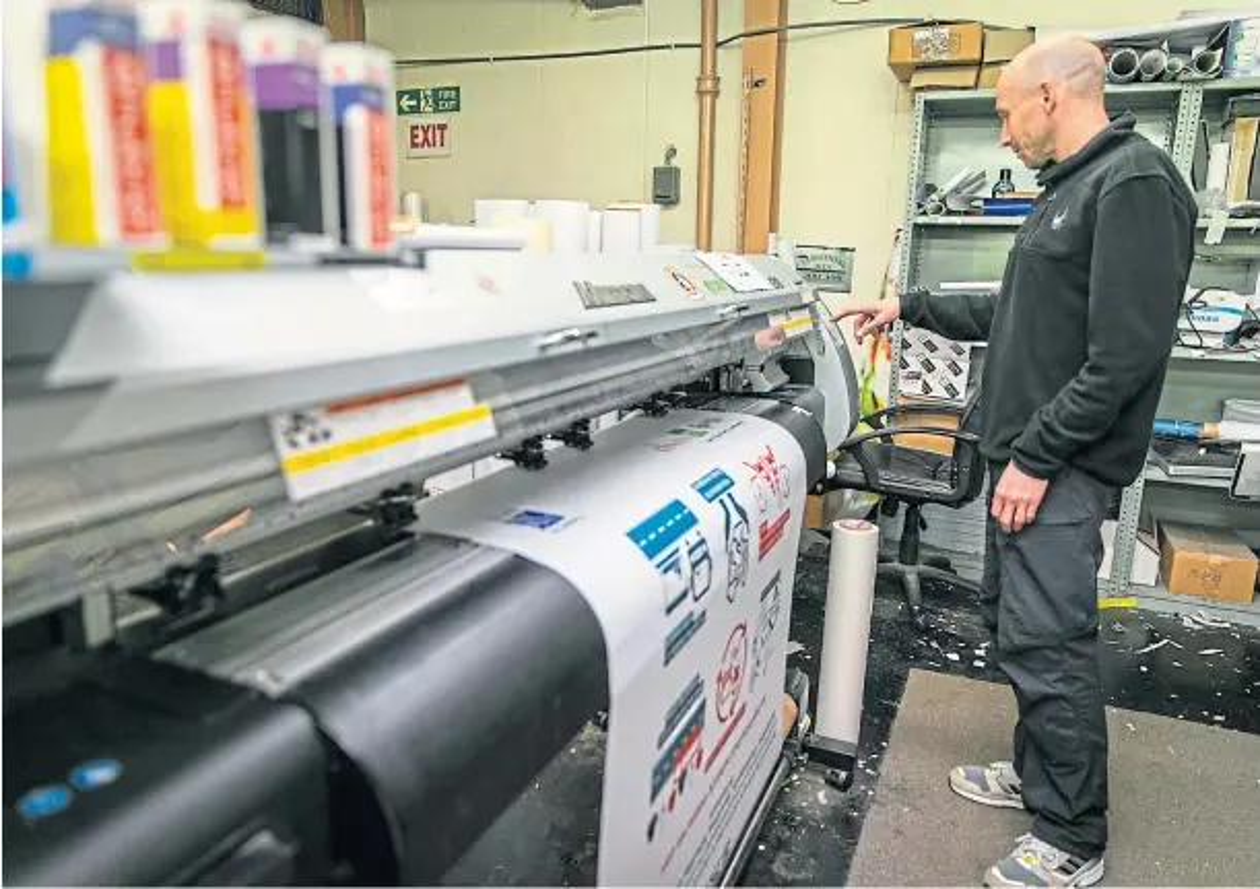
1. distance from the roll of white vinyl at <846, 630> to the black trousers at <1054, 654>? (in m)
0.5
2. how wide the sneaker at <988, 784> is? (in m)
0.1
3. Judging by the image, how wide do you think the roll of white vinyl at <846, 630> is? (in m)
0.1
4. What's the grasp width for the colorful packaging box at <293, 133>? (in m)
0.1
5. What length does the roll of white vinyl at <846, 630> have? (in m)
0.5
